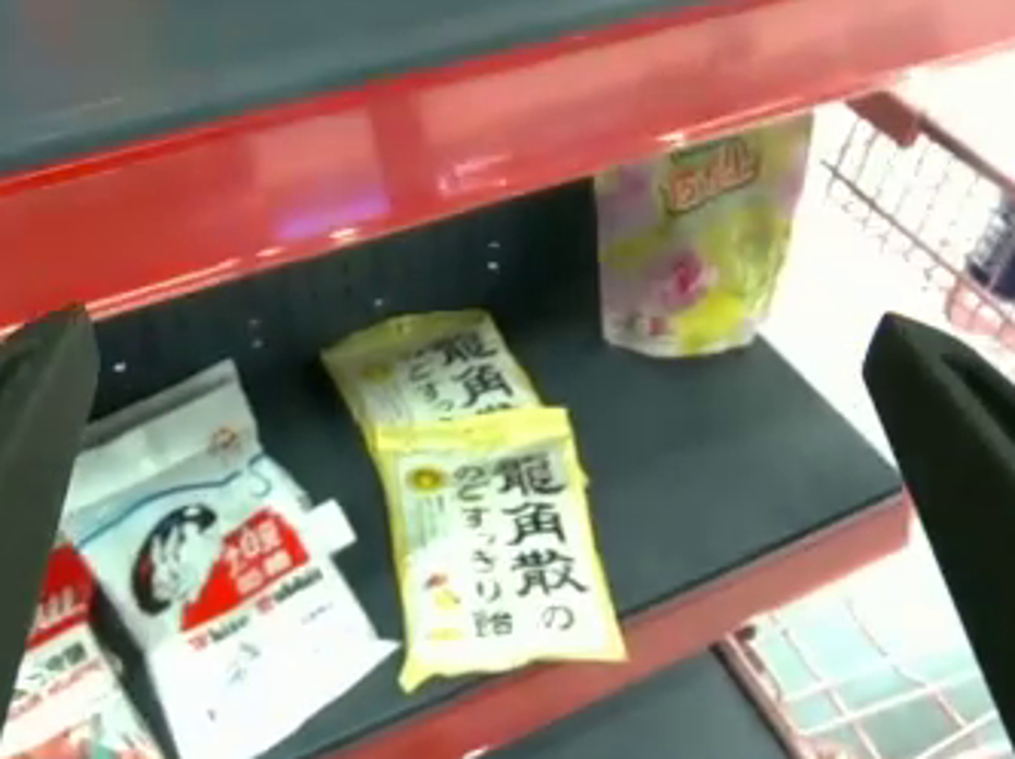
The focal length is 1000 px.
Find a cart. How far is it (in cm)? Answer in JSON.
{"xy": [858, 666], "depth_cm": 111.0}
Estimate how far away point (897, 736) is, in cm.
106.2
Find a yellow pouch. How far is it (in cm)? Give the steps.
Position in the image: (498, 571)
Endpoints: (398, 559), (588, 531)
Span in pixels = sqrt((588 - 398)^2 + (559 - 531)^2) = 192 px
Physical span ≈ 12.0 cm
Distance from the camera = focal length * physical span / span in pixels = 1000 * 12.0 / 192 = 62.5 cm
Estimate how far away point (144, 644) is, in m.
0.57
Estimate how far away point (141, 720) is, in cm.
55.3
